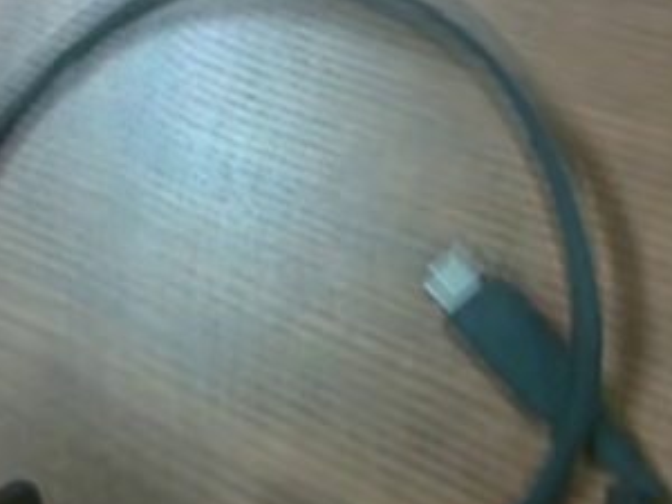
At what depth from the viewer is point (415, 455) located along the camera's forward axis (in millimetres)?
120

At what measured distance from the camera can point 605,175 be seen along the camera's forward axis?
11.6 cm

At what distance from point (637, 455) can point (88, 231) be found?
0.106m

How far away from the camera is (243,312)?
0.432 feet

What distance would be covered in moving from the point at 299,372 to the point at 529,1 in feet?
0.246

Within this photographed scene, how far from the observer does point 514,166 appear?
0.396 ft

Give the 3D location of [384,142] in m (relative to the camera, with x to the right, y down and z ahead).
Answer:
(0.008, -0.019, 0.128)

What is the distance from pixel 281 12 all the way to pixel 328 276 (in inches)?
2.00

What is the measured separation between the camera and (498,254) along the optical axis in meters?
0.120

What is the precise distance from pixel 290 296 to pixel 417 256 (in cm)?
2.4

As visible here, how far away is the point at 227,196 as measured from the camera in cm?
13.5

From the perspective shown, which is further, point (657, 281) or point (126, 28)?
point (126, 28)

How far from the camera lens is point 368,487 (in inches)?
4.80

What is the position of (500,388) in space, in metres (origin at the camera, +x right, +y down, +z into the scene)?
(0.027, 0.022, 0.117)

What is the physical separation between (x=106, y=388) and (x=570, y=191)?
91 millimetres

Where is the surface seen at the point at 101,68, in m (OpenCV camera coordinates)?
(-0.047, -0.037, 0.146)

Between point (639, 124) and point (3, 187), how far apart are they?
0.123 meters

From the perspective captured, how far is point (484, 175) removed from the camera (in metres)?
0.122

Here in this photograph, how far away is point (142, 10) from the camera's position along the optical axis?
0.145m

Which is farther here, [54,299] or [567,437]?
[54,299]

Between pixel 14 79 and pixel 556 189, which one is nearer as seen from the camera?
pixel 556 189
